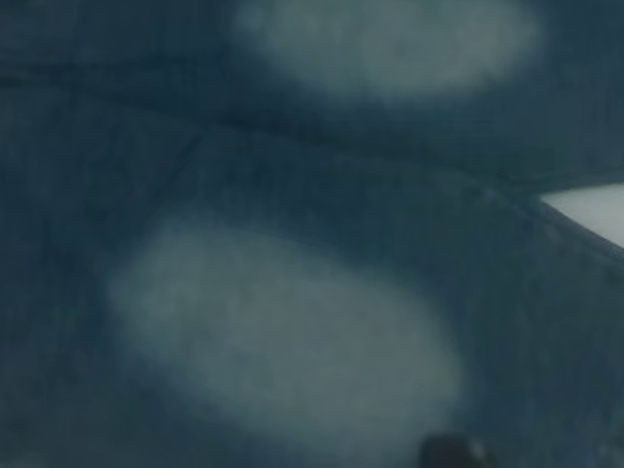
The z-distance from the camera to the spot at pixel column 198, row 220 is 592mm.
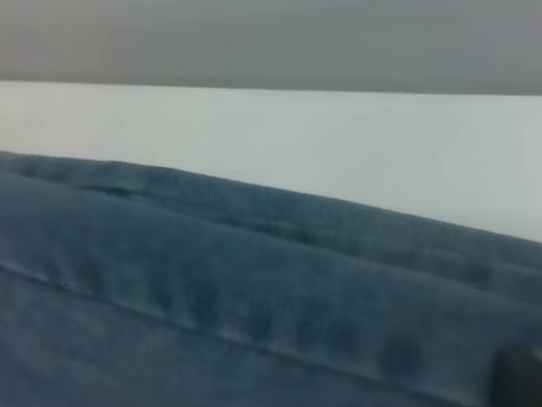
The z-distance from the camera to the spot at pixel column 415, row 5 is 342mm.
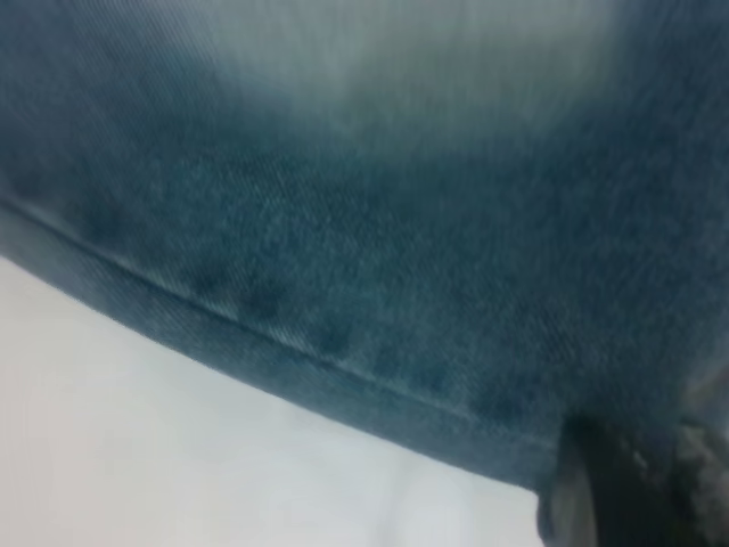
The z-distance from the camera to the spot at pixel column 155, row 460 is 219mm.
